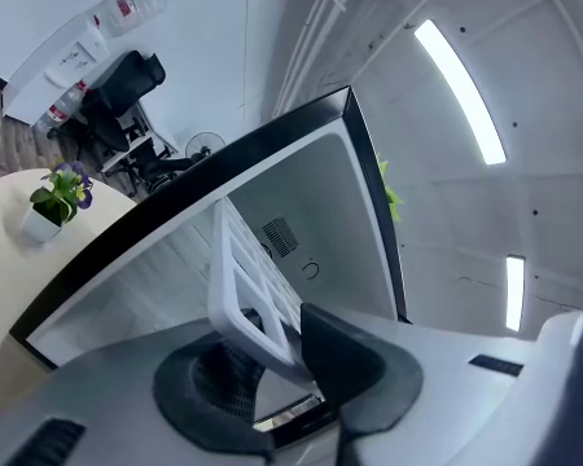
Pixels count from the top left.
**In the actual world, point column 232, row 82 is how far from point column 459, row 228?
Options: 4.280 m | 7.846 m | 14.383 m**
4.280 m

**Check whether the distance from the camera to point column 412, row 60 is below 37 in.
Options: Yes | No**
No

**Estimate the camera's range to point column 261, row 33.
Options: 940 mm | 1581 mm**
1581 mm

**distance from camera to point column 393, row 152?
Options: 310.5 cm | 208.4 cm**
310.5 cm

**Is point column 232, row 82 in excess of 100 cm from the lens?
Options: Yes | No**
Yes

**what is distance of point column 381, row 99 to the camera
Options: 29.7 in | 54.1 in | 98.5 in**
98.5 in

